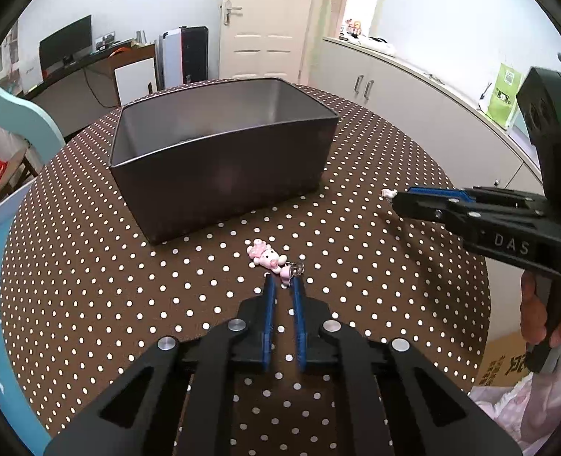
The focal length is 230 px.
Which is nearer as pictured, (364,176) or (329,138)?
(329,138)

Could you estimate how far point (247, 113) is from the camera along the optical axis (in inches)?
7.60

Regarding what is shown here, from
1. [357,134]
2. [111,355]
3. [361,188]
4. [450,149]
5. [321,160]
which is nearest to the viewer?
[111,355]

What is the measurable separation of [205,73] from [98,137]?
4.867ft

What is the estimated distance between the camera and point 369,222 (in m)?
0.169

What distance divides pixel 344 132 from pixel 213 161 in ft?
0.677

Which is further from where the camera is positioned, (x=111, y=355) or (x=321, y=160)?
(x=321, y=160)

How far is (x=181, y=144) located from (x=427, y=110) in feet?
3.005

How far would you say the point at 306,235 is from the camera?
155 mm

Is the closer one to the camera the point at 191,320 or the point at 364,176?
the point at 191,320

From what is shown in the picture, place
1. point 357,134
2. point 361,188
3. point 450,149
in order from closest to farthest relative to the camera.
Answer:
point 361,188, point 357,134, point 450,149

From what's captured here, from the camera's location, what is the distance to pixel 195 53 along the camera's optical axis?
3.638 feet

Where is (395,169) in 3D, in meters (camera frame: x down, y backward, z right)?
(-0.066, -0.224, 0.129)

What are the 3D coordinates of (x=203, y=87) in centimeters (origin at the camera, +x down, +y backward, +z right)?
(-11.6, -15.2, -6.4)

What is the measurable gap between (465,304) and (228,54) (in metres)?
2.164

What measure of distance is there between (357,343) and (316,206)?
121mm

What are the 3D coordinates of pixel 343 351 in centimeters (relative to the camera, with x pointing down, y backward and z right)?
(4.0, -6.2, 2.0)

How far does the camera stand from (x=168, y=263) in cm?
13.0

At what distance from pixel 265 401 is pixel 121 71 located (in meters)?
1.578

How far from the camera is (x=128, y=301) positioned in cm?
11.0

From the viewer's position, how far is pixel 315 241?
0.153 m

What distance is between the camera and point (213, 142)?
10.3 centimetres

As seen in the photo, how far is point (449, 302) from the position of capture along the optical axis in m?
0.130
